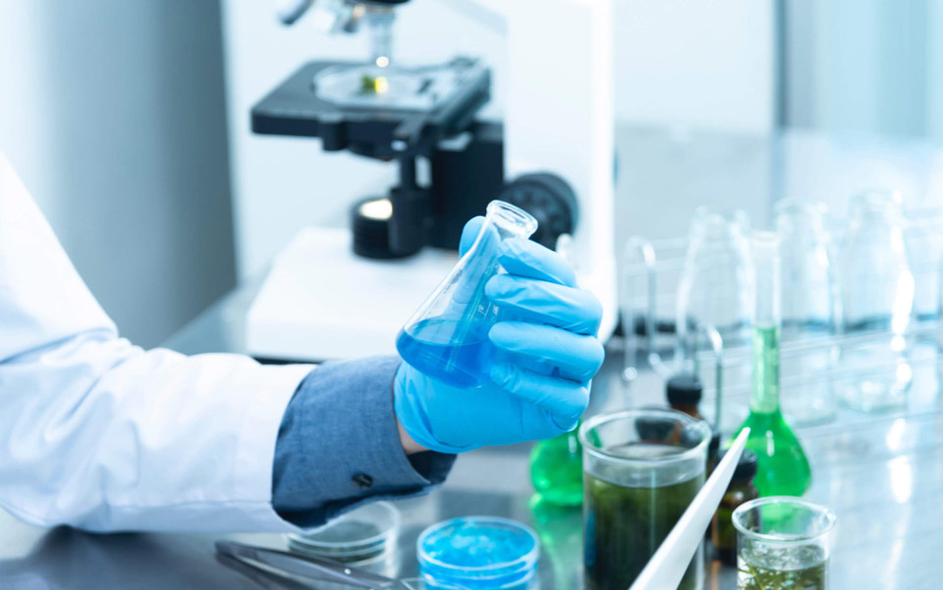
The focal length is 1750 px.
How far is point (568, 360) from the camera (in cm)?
97.2
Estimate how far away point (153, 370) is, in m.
1.173
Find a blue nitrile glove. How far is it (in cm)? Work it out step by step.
Position in the image: (523, 365)
Opposite edges: (444, 451), (574, 274)
Apparent size = sqrt((574 - 444)**2 + (451 - 274)**2) = 220 px
Actual size ~ 12.3 cm
Depth = focal length * actual size / apparent size = 1750 * 12.3 / 220 = 97.8 cm
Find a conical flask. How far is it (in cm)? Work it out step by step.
Position in the image: (463, 307)
Opposite edges: (431, 376), (512, 205)
Apparent size = sqrt((512 - 431)**2 + (376 - 205)**2) = 189 px
Actual size ~ 10.3 cm
Depth = focal length * actual size / apparent size = 1750 * 10.3 / 189 = 95.4 cm
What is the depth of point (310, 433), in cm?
112.0
